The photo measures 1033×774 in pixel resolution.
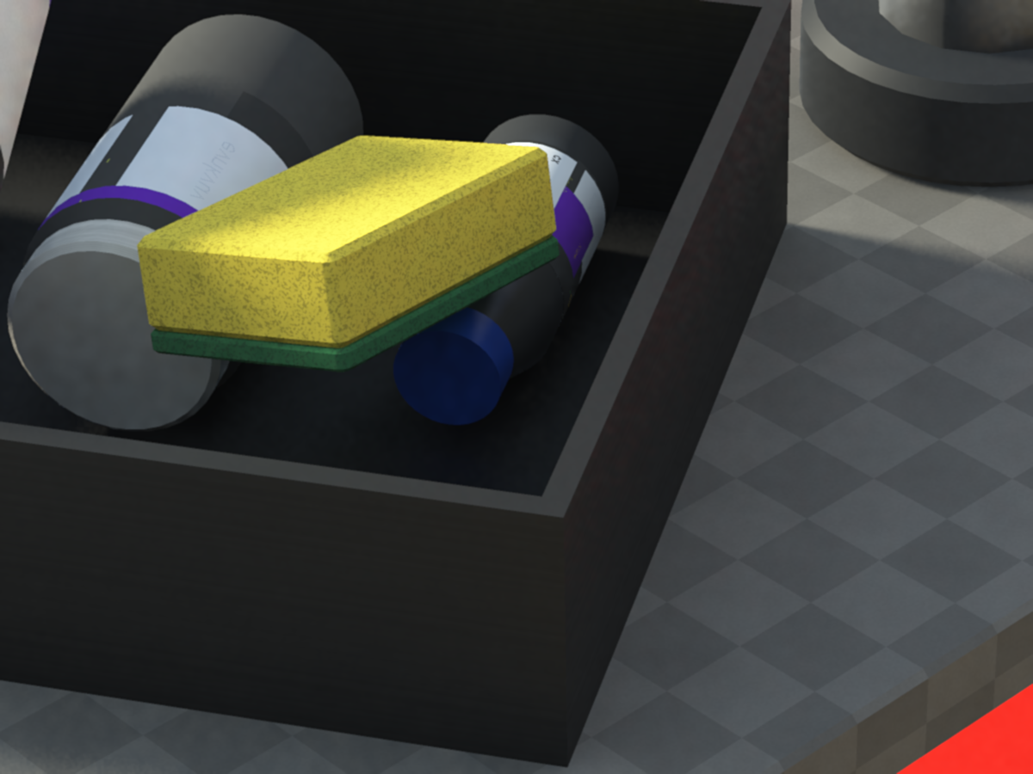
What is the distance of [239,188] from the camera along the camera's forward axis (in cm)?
109.7

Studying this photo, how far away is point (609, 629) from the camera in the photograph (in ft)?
3.314

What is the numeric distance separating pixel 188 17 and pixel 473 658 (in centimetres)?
29.9

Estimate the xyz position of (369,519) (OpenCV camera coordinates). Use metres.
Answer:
(-0.035, 0.031, 0.956)

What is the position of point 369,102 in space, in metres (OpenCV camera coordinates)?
(-0.043, -0.084, 1.197)

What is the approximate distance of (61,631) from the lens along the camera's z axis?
39.42 inches

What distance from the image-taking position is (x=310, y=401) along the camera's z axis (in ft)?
3.648

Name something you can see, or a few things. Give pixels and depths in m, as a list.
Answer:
- jar [150,178]: 1.085 m

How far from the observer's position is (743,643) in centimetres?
102.2

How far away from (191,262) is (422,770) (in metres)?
0.144

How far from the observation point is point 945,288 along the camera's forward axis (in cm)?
115.9

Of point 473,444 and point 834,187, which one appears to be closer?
point 473,444

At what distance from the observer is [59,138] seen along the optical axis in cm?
123.4

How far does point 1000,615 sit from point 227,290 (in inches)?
8.40

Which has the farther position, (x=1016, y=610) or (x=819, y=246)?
(x=819, y=246)

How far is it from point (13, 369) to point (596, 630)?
0.218 metres

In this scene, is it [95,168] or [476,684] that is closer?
[476,684]

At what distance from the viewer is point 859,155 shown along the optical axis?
3.981 feet
